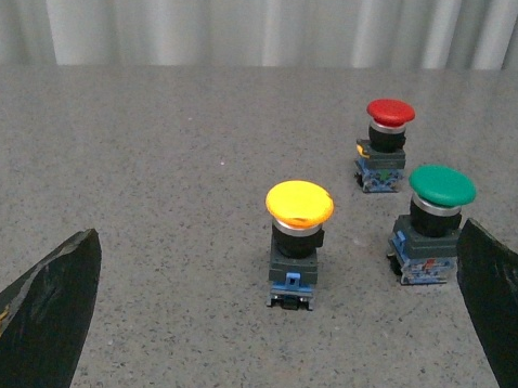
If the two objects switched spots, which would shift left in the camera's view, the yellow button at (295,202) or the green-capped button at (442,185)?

the green-capped button

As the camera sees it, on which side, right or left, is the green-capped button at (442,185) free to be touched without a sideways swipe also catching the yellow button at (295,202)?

right

